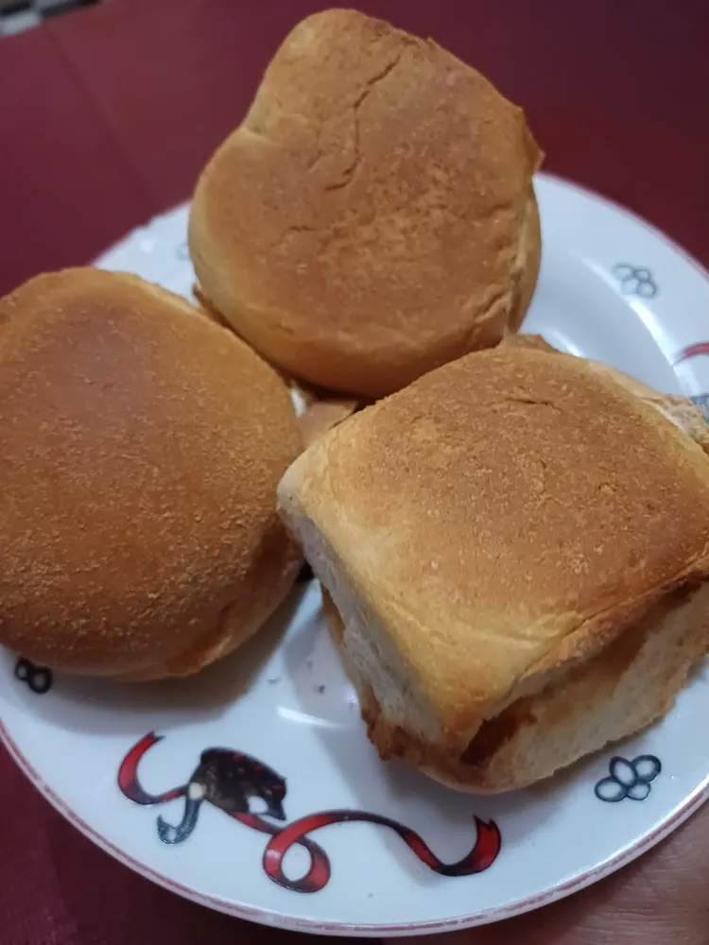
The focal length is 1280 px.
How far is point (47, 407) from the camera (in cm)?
24.7
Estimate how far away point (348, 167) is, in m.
0.270
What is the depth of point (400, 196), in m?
0.269
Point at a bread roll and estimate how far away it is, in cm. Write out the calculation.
Location: (368, 211)
Edge pixels: (345, 392), (390, 26)
Span in pixels = sqrt((390 - 345)^2 + (392 - 26)^2) = 369 px
Actual span: about 7.8 cm
Depth = focal length * actual span / span in pixels = 1280 * 7.8 / 369 = 27.1 cm
